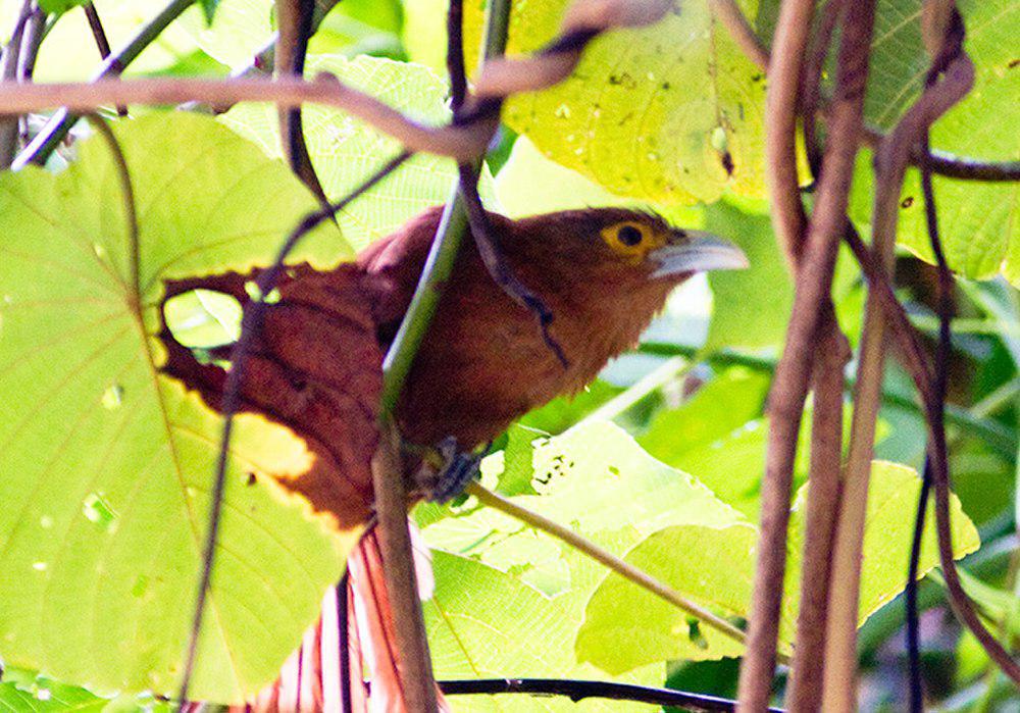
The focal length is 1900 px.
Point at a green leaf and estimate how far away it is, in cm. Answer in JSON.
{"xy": [730, 571], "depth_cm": 59.9}
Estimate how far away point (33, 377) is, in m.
0.496
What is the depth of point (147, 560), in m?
0.512
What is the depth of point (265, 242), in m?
0.492
